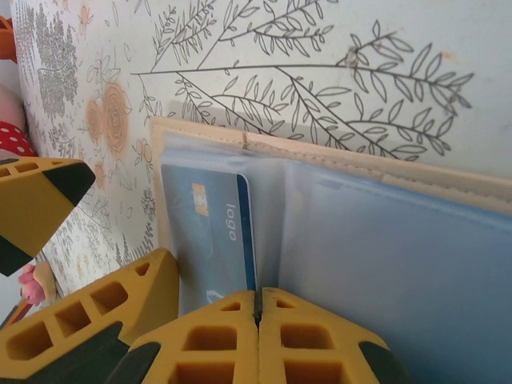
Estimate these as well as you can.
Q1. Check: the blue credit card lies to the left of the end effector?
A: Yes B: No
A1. A

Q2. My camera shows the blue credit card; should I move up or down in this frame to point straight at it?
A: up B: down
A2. A

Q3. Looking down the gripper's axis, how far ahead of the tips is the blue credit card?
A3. 0.9in

